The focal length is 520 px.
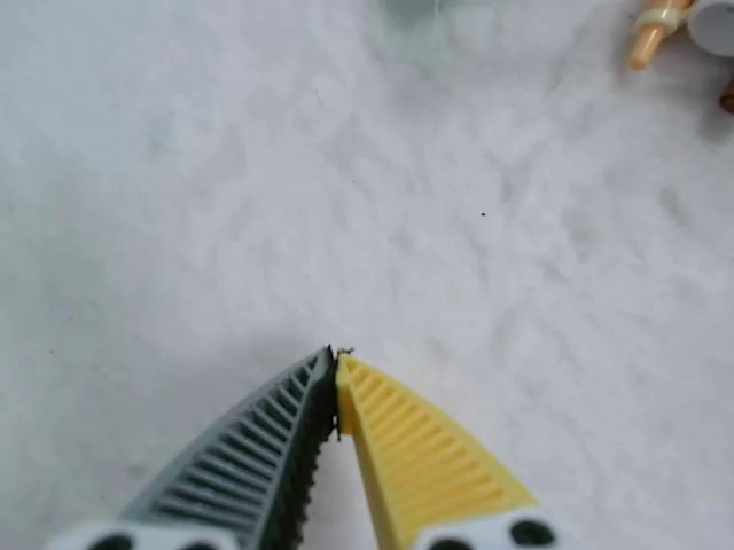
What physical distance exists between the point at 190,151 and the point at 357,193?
57mm

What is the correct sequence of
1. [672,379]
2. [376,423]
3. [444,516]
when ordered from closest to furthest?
[444,516], [376,423], [672,379]

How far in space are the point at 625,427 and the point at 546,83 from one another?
10.4 cm

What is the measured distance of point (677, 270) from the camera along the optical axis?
0.147m

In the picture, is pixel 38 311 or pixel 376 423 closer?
pixel 376 423

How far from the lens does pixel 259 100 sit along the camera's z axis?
0.170m

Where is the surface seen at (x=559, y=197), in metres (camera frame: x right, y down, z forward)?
(0.057, -0.022, 0.154)

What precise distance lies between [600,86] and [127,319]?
0.533ft

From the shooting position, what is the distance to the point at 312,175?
164 mm

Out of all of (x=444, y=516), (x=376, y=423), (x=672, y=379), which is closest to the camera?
(x=444, y=516)

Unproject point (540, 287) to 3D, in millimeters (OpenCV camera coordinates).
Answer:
(51, 4, 151)

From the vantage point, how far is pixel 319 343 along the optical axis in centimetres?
15.6

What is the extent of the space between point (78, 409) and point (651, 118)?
0.194 m

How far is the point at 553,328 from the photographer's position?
0.149 metres

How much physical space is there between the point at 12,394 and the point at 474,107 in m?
0.170

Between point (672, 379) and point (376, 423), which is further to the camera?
point (672, 379)

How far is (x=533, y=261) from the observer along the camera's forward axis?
0.499ft

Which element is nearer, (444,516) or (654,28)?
(444,516)

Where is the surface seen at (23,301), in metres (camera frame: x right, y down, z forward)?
(-0.109, 0.009, 0.164)

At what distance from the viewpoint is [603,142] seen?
0.508ft

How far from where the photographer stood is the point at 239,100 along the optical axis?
0.171 m

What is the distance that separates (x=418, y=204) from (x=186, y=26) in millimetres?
98

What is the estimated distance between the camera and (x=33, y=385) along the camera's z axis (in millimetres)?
164
